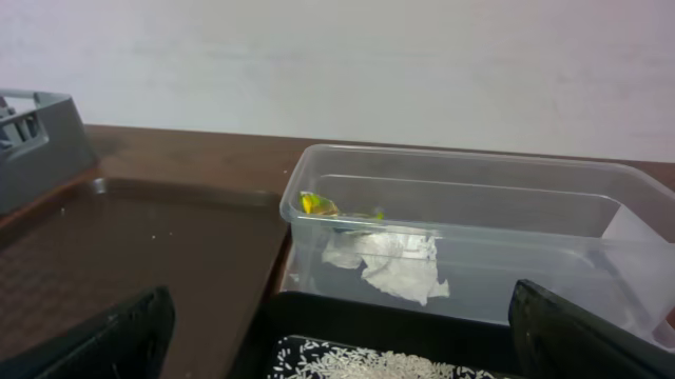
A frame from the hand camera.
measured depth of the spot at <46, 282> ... 0.312 m
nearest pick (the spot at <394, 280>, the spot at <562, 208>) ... the spot at <394, 280>
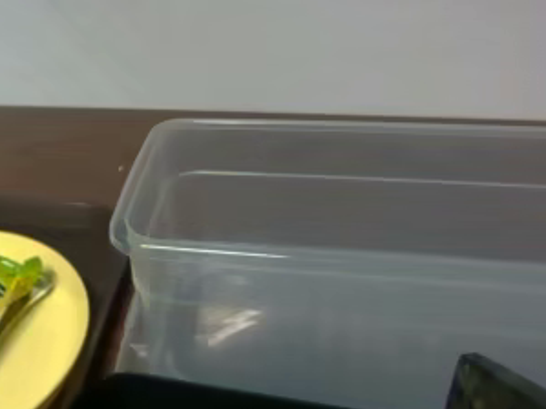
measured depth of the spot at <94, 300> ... 0.351 m
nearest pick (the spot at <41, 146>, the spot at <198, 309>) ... the spot at <198, 309>
